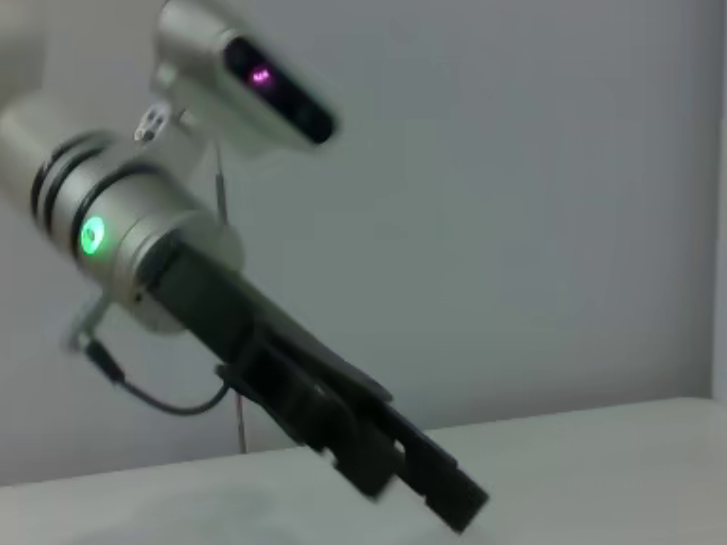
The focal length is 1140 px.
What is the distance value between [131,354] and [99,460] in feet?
0.273

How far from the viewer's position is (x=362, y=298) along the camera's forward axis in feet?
2.727

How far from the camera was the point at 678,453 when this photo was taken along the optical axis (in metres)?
0.796

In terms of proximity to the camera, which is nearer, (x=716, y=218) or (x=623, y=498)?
(x=623, y=498)

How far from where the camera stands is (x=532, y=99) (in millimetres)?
816

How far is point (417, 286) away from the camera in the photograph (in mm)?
837

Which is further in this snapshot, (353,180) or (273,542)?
(353,180)

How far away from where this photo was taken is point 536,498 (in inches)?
28.87

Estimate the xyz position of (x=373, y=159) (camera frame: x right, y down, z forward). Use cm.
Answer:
(0.7, -7.9, 80.6)

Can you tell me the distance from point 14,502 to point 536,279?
0.402 meters

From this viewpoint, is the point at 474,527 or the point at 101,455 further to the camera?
the point at 101,455

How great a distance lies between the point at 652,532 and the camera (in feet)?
2.255

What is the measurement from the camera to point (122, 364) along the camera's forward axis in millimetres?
810

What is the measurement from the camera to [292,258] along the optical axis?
2.668 ft

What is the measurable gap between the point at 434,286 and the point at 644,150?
0.588 feet

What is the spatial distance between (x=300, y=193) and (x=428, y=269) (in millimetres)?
111

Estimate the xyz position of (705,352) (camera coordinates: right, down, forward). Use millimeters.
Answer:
(263, 63, 894)

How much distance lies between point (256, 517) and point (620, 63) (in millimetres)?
402

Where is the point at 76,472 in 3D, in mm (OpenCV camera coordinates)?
(-207, 145, 818)

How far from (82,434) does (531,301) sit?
13.50 inches

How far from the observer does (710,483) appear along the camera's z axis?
0.753 m
